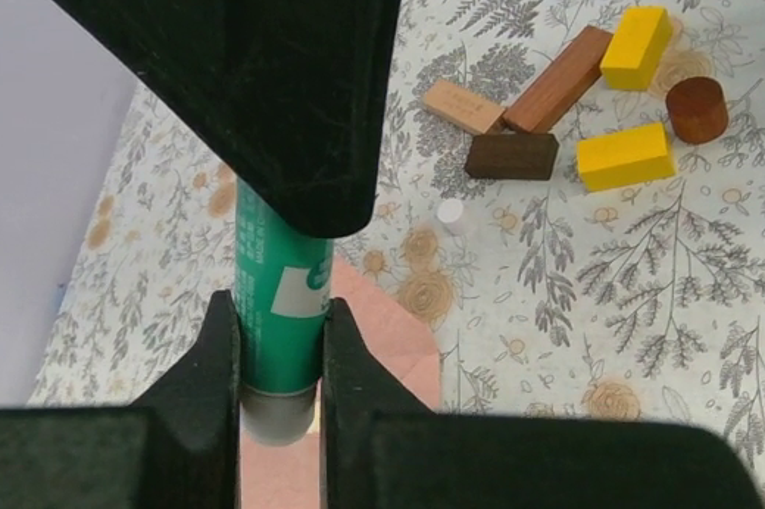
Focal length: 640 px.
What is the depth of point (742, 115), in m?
0.374
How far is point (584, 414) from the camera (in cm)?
34.5
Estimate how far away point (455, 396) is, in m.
0.401
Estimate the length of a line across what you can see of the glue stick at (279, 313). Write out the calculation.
Real span ≈ 1.7 cm
Endpoints: (238, 313), (325, 315)
Apparent span = √((325 − 238)² + (315 − 313)²) = 87 px
